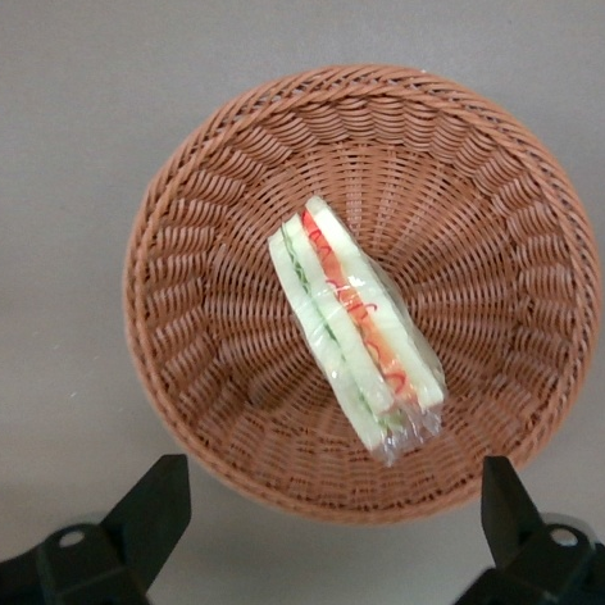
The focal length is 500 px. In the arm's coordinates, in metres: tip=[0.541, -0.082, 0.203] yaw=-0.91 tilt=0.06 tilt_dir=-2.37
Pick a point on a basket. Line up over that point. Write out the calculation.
Basket: pixel (219, 374)
Going straight down, the gripper lands at: (350, 366)
Offset right in the picture ≈ -0.098 m
Offset up in the picture ≈ -0.041 m
Picture right, in the arm's axes = (cos(yaw), sin(yaw)) = (cos(-0.91), sin(-0.91)) = (0.614, -0.790)
Picture up, in the arm's axes = (-sin(yaw), cos(yaw)) = (0.790, 0.614)
Move = offset right × picture right + offset up × picture up = -0.098 × (0.614, -0.790) + (-0.041) × (0.790, 0.614) = (-0.093, 0.052) m
Goal = tip + move = (0.541, -0.082) + (-0.093, 0.052) = (0.448, -0.030) m
Distance to move = √((-0.093)² + 0.052²) = 0.107 m
Lined up before the move (within 0.02 m)? 0.107 ≥ 0.02, so no
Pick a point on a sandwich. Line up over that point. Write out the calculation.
Sandwich: pixel (354, 326)
Going straight down, the gripper lands at: (350, 366)
Offset right in the picture ≈ 0.002 m
Offset up in the picture ≈ 0.017 m
Picture right, in the arm's axes = (cos(yaw), sin(yaw)) = (cos(-0.91), sin(-0.91)) = (0.614, -0.790)
Picture up, in the arm's axes = (-sin(yaw), cos(yaw)) = (0.790, 0.614)
Move = offset right × picture right + offset up × picture up = 0.002 × (0.614, -0.790) + 0.017 × (0.790, 0.614) = (0.015, 0.009) m
Goal = tip + move = (0.541, -0.082) + (0.015, 0.009) = (0.556, -0.073) m
Distance to move = √(0.015² + 0.009²) = 0.017 m
Lined up before the move (within 0.02 m)? 0.017 < 0.02, so yes
